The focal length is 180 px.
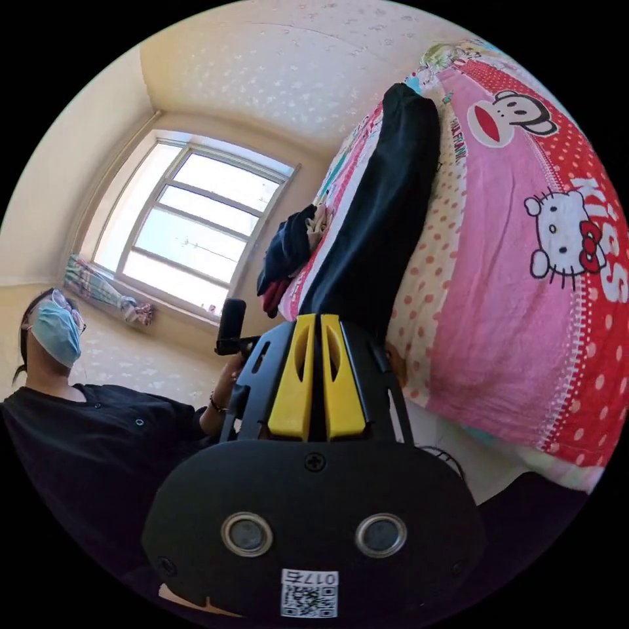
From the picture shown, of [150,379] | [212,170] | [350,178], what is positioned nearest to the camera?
[350,178]

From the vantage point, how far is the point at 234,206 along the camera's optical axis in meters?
1.548

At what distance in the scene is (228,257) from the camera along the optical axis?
1649 millimetres

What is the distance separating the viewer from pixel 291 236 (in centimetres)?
62.9

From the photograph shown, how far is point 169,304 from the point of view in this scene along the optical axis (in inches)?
57.69

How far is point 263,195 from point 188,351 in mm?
1710

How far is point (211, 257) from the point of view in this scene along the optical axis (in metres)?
1.593

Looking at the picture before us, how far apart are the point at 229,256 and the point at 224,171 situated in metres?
0.980

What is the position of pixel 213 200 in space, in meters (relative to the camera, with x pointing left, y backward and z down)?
(1.008, -1.485, -1.229)

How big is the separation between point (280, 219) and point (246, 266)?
0.549 metres

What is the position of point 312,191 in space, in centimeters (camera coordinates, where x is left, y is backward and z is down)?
(0.3, -155.7, -127.5)

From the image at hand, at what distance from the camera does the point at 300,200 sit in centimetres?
155.1

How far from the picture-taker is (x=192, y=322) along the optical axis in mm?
1480

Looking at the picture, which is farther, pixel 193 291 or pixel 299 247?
pixel 193 291

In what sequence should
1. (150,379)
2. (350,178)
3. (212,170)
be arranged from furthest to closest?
(212,170), (150,379), (350,178)

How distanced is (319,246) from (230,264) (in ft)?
4.635

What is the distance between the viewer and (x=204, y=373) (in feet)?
4.270

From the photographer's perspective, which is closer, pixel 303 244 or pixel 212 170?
pixel 303 244

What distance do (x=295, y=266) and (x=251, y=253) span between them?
44.18 inches

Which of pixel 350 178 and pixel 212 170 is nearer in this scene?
pixel 350 178

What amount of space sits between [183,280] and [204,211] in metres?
0.724

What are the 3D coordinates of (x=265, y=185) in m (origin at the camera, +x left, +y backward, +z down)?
(0.504, -1.618, -1.442)

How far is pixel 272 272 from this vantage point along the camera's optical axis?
70.5cm
